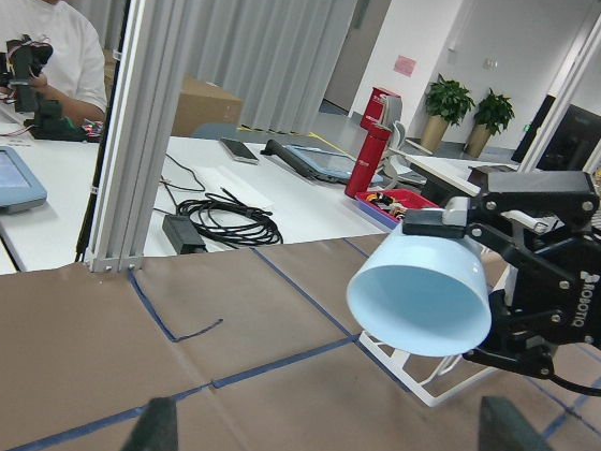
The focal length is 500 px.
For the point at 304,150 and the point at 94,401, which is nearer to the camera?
the point at 94,401

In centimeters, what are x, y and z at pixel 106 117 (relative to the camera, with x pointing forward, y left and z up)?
(55.8, 21.8, 12.1)

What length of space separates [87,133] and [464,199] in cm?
107.7

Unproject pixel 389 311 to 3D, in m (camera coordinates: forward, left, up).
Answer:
(0.347, -0.062, -0.060)

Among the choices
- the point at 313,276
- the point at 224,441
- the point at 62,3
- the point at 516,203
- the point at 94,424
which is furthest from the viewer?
the point at 62,3

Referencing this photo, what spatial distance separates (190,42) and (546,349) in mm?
447

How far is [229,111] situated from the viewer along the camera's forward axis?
11.046 ft

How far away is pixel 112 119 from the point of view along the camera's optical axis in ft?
1.80

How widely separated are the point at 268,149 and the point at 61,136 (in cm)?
62.8

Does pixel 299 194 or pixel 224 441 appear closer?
pixel 224 441

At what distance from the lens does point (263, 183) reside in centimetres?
134.1

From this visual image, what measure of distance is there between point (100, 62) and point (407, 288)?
5.061 feet

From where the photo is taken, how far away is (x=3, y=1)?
1320 mm

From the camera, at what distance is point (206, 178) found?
1.23m

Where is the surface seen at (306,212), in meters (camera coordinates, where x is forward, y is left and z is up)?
(1.266, -0.015, 0.034)

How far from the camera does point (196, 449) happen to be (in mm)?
449

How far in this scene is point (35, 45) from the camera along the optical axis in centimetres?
110.6

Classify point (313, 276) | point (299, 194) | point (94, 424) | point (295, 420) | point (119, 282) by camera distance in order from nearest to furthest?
point (94, 424) < point (295, 420) < point (119, 282) < point (313, 276) < point (299, 194)

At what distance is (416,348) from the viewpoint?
334 mm

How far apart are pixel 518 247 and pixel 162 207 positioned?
2.671ft

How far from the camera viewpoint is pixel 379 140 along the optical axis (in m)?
1.42

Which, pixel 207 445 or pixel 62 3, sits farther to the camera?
pixel 62 3

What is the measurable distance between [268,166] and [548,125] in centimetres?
77.8
